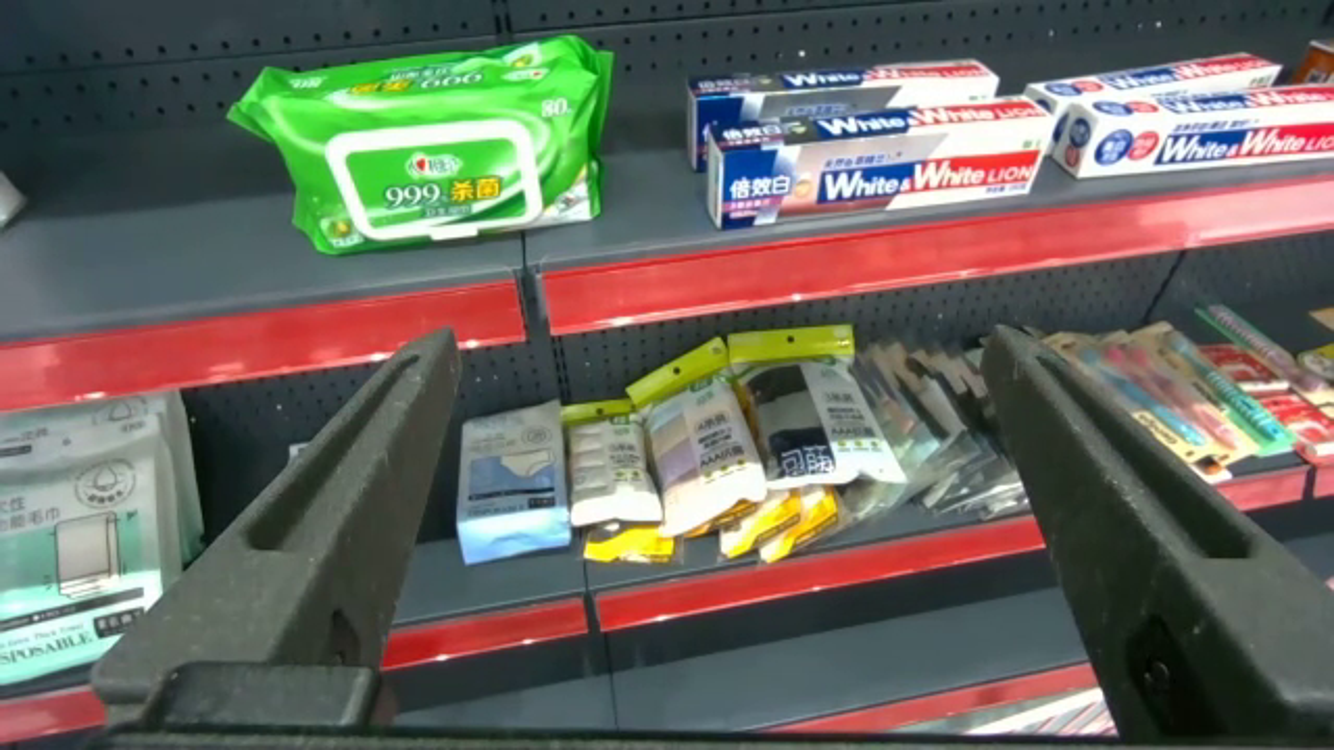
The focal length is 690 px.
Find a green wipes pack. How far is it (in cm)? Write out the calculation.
Pixel: (428, 142)
Endpoints: (283, 163), (600, 129)
Span in the image = sqrt((600 - 283)**2 + (163 - 129)**2) = 319 px
Actual span ~ 18.1 cm
Distance from the camera = focal length * actual span / span in the image = 690 * 18.1 / 319 = 39.2 cm
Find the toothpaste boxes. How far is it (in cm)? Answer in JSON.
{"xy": [897, 178], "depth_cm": 43.3}
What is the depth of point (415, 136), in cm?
38.0
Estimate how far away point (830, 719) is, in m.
0.895
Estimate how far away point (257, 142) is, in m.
0.565
